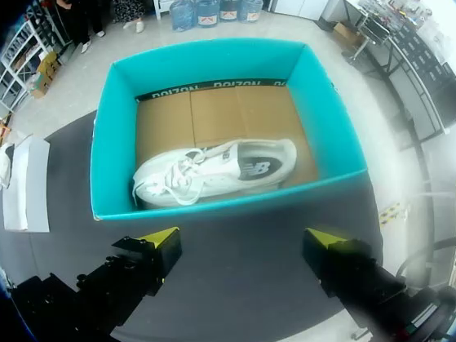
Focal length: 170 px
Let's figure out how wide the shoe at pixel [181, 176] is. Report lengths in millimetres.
~70 mm.
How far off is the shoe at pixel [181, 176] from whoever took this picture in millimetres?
~252 mm.
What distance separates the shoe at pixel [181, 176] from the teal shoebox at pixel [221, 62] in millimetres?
~244 mm.
